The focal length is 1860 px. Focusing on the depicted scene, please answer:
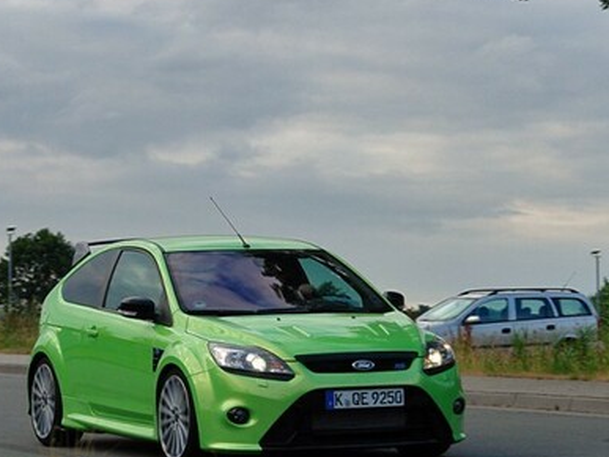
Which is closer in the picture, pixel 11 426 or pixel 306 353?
pixel 306 353

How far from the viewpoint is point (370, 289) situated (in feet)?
47.4

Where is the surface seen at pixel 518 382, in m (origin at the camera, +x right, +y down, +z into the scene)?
(2.52, 1.80, 21.88)

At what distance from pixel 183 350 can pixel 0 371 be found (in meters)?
18.0

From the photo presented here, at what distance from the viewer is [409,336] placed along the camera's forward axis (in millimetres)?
13244

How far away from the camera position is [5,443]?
15.9 metres

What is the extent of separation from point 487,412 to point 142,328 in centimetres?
620

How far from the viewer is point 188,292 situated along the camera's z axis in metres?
13.8

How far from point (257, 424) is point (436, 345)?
1.54 metres

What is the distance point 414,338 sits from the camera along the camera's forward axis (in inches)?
522

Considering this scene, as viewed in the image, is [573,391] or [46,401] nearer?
[46,401]

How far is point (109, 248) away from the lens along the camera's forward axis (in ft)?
50.5

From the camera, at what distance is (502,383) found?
70.9 feet

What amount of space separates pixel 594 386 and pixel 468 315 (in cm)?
1219

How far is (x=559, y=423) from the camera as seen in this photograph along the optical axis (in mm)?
17438

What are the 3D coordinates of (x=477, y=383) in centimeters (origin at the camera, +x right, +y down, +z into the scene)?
(203, 182, 2186)

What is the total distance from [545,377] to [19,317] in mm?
21469

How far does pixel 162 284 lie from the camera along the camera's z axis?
1402 centimetres

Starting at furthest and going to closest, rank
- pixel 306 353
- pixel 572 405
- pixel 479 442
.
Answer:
pixel 572 405 → pixel 479 442 → pixel 306 353

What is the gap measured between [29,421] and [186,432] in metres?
5.78

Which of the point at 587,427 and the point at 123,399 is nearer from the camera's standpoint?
the point at 123,399

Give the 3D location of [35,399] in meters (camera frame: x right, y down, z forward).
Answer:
(-2.28, 1.45, 15.71)

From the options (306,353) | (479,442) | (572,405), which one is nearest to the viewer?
(306,353)
